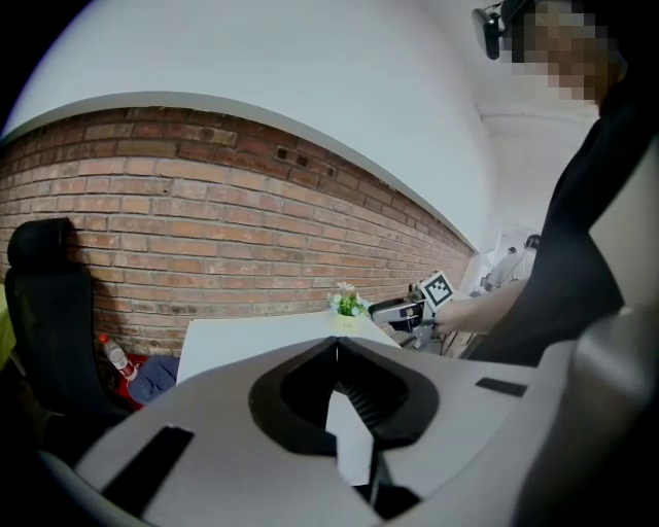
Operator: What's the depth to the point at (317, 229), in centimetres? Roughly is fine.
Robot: 62 cm
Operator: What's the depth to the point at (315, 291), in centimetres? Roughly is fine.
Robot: 72 cm
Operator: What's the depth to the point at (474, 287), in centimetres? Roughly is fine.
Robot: 240 cm
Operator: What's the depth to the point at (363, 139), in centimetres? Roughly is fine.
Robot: 43 cm
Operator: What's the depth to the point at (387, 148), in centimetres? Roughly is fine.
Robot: 49 cm
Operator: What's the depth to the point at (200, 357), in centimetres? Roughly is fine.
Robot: 34 cm
